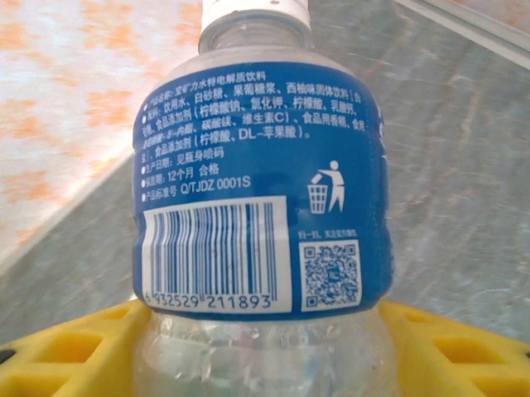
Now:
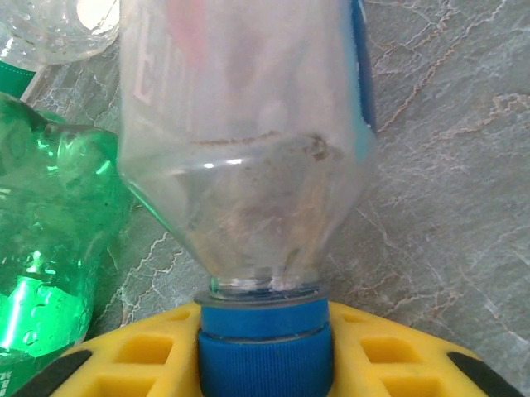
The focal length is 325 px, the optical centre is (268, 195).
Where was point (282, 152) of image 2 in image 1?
out of view
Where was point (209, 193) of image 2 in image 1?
out of view
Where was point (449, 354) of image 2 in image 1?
on the gripper
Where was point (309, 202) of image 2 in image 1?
out of view
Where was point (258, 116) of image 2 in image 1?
out of view
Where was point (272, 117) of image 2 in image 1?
out of view
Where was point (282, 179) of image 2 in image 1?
out of view
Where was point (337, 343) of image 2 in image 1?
on the gripper
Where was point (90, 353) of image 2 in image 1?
on the gripper
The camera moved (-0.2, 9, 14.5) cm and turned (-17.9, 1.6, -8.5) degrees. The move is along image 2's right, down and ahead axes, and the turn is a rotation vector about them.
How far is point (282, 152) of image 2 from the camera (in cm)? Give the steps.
Same point in image 1: out of view, so can't triangulate
Estimated depth ≈ 6.4 cm
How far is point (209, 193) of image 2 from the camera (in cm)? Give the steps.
Same point in image 1: out of view, so can't triangulate
Estimated depth ≈ 6.5 cm
